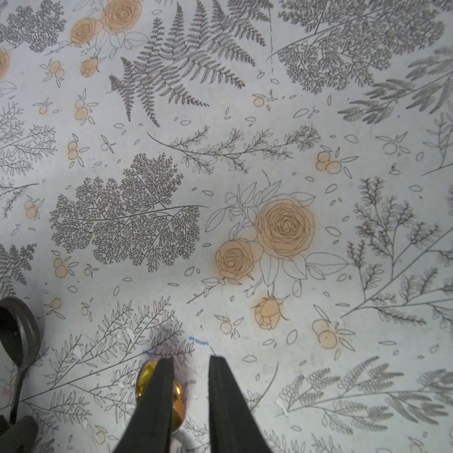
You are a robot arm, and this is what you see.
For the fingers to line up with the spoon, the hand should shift 0.13m left.
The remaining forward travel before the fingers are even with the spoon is 0.08m.
